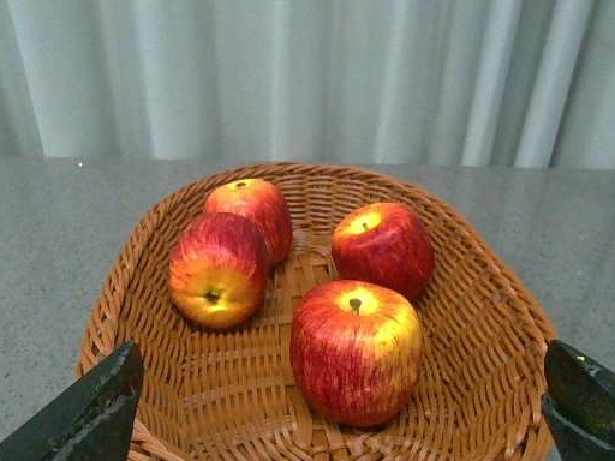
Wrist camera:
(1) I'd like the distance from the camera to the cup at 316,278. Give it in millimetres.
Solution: I can't see the cup here.
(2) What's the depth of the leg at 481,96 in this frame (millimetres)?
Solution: There isn't a leg in this view.
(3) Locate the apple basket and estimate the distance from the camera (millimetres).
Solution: 149,435, 177 mm
